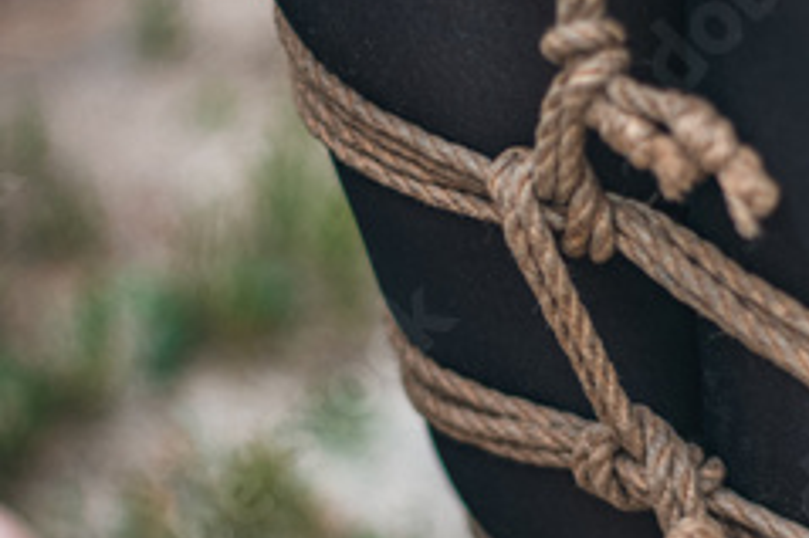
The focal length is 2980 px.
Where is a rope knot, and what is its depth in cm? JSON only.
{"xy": [570, 123], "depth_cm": 89.7}
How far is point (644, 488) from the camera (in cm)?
96.9
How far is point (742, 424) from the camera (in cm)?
97.1
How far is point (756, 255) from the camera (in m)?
0.928
